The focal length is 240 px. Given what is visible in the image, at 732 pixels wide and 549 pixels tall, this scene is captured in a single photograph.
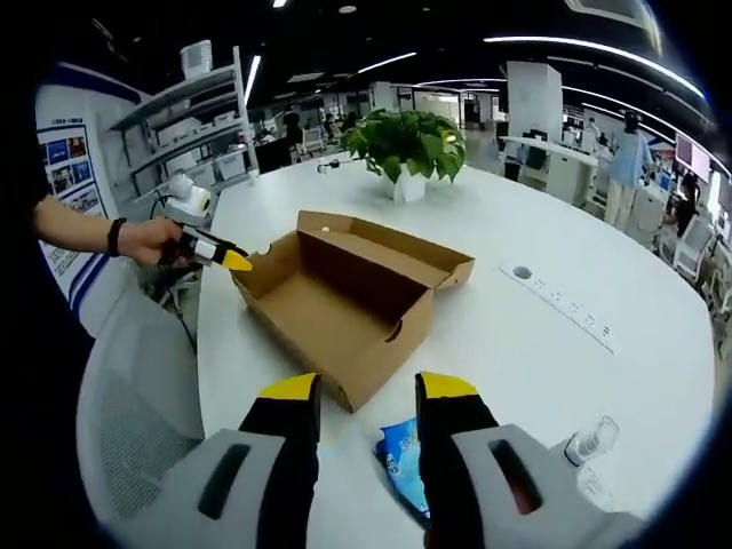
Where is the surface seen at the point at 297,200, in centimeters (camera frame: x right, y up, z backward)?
(-26.7, 26.9, -87.7)

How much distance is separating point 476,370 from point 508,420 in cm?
8.3

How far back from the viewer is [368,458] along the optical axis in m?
0.20

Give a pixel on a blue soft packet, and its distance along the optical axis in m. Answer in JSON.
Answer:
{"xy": [403, 458], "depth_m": 0.171}

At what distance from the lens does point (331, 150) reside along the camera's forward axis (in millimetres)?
5006

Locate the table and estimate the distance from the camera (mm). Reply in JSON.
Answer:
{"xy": [549, 355], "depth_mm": 257}

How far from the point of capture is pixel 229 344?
34.5 centimetres

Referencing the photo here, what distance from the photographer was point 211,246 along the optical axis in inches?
12.27

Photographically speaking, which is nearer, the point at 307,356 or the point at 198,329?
the point at 307,356

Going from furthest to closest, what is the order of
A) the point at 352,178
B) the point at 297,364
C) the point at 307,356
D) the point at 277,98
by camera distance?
the point at 277,98, the point at 352,178, the point at 297,364, the point at 307,356

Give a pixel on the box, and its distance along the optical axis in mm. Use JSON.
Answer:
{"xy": [332, 303], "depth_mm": 396}

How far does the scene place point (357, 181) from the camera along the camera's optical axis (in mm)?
978

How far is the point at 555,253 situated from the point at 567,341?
26.1 cm

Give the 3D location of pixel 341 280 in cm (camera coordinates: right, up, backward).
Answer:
(-4.5, -1.8, -41.7)

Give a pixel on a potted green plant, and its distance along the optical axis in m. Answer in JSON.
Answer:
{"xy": [406, 143], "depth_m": 0.579}

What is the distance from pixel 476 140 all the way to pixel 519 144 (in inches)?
54.17

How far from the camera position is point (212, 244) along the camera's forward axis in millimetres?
316

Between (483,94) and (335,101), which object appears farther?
(335,101)

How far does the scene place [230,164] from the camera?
189.3 centimetres

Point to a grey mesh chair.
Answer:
(126,423)

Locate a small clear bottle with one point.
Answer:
[589,440]

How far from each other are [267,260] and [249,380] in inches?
8.42

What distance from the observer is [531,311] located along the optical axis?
326 mm
